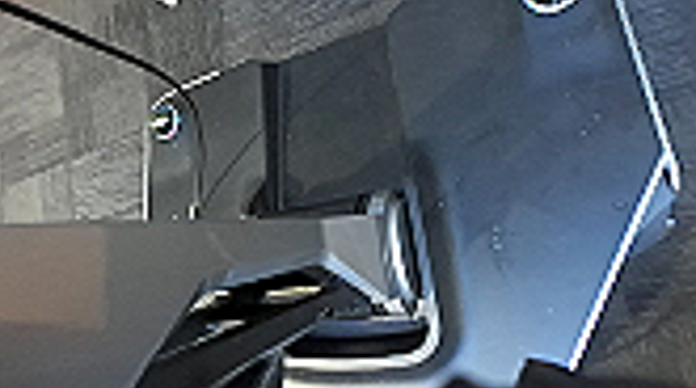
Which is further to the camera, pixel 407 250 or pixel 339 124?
pixel 339 124

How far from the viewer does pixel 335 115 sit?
505mm

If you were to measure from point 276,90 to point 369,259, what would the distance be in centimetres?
34.2

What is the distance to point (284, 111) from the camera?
541 millimetres

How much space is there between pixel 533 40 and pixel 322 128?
0.268 metres

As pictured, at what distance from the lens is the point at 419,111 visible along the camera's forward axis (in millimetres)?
426

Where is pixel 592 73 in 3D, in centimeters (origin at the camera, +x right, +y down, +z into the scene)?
(24.0, -11.8, 36.5)

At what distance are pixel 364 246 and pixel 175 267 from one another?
0.591 ft

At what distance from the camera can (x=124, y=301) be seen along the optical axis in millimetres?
115

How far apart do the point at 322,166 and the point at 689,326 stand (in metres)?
0.576

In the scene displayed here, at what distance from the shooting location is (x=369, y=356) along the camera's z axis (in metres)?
0.383

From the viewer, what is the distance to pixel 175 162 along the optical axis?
55.8 cm

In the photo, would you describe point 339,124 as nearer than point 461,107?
No

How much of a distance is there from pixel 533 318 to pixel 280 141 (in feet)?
1.229

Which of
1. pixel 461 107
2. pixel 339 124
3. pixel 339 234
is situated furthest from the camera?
pixel 339 124

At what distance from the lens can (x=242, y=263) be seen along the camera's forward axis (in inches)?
6.63

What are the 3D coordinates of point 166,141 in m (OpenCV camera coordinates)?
(-0.284, -0.083, 0.570)

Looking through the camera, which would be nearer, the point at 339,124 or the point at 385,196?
the point at 385,196

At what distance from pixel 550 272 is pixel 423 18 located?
31.6 cm

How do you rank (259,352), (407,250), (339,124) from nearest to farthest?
1. (259,352)
2. (407,250)
3. (339,124)

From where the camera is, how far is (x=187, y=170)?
546 mm

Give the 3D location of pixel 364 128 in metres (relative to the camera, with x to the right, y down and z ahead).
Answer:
(0.022, -0.085, 0.481)

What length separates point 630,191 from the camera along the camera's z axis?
13.26 inches
